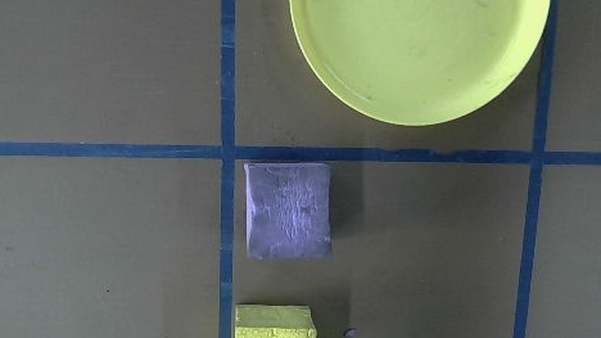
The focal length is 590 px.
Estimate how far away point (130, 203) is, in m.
0.454
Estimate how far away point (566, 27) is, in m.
0.438
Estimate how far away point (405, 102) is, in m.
0.436
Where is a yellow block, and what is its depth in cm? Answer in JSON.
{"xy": [274, 334], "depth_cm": 41.3}
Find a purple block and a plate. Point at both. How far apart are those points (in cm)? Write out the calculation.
Purple block: pixel (288, 194), depth ≈ 39.7 cm
Plate: pixel (416, 32), depth ≈ 43.3 cm
Gap in the image plane ≈ 15.5 cm
Depth gap = 43.3 - 39.7 = 3.6 cm
Total distance = sqrt(gap in the image plane^2 + depth gap^2) = sqrt(15.5^2 + 3.6^2) = 15.9 cm
